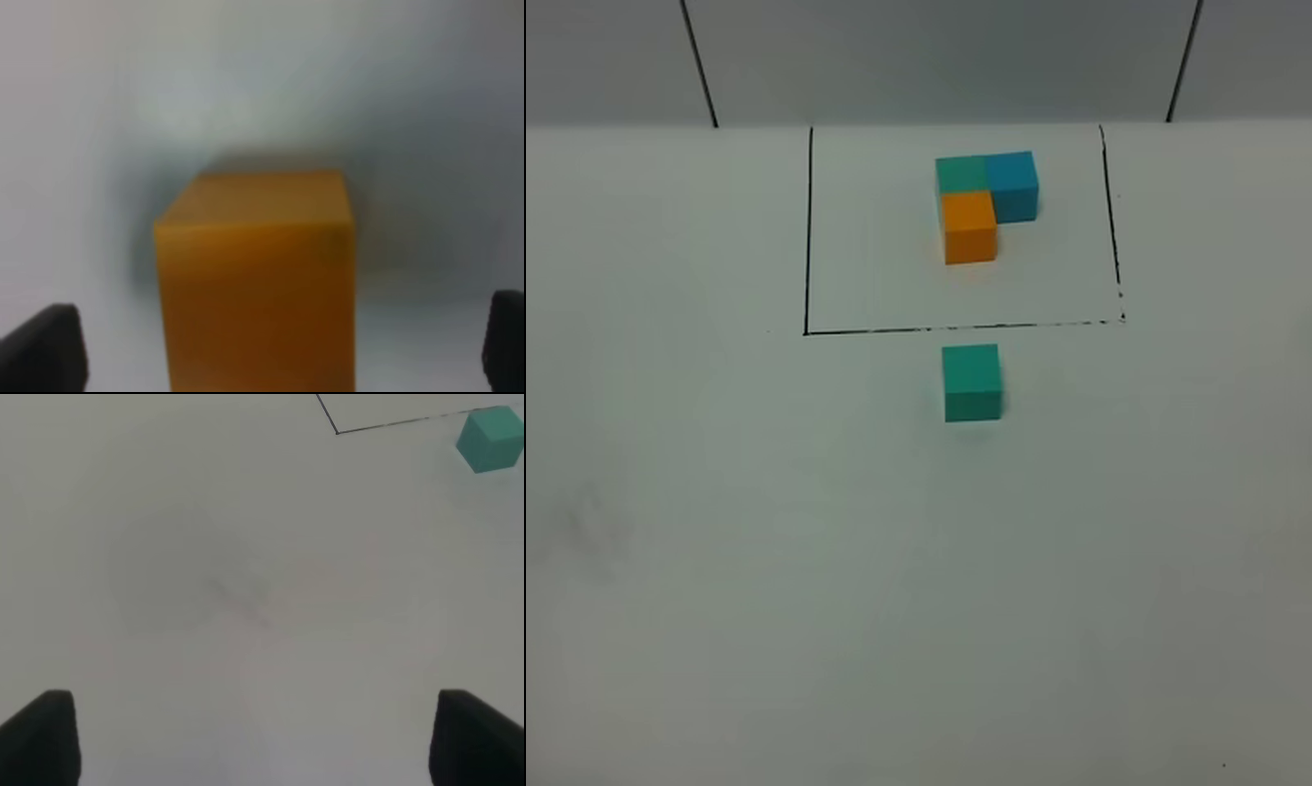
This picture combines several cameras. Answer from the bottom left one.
- the teal cube near <490, 439> depth along approach from the jaw tips: 26.2 cm
- the teal cube near <490, 439> offset from gripper (L/R): right 19.0 cm
